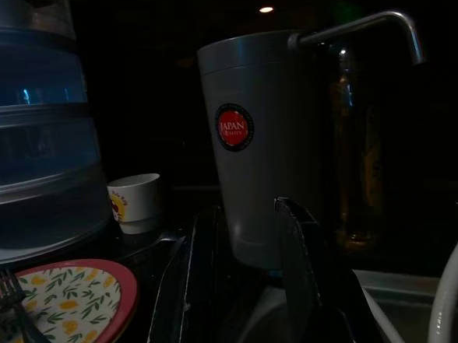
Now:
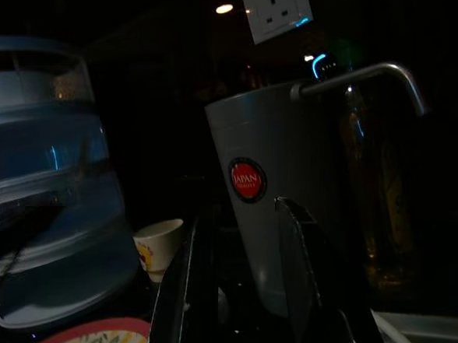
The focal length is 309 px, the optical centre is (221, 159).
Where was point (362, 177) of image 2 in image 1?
[345, 138]
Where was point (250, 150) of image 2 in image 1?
[240, 97]
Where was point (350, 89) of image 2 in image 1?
[343, 51]
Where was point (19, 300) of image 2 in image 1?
out of view
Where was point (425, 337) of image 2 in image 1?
[384, 291]
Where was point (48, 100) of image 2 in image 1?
[23, 28]
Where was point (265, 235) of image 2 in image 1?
[245, 185]
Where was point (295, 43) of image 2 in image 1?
[293, 1]
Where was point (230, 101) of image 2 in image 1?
[225, 43]
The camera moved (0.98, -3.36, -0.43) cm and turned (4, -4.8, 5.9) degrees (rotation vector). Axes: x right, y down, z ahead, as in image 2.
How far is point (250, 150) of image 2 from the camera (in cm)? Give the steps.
In image 1: (240, 97)
Lens distortion: small
Corrected for the turn = (240, 97) rotated by (-4, 4.8, -5.9) degrees = (260, 116)
Shift in y = 116 - 150 = -34 px
Pixels from centre = 116 - 159 = -43 px
Depth = (focal length · move down - pixels from centre · move ahead) / shift = (309 · (-3.36) - (-43) · (-0.43)) / (-34) = (-1038.24 - 18.49) / (-34) = -1056.73 / (-34) = 31.1 cm
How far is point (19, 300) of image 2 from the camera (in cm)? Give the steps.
In image 1: out of view, so can't triangulate
Estimated depth ≈ 45.8 cm
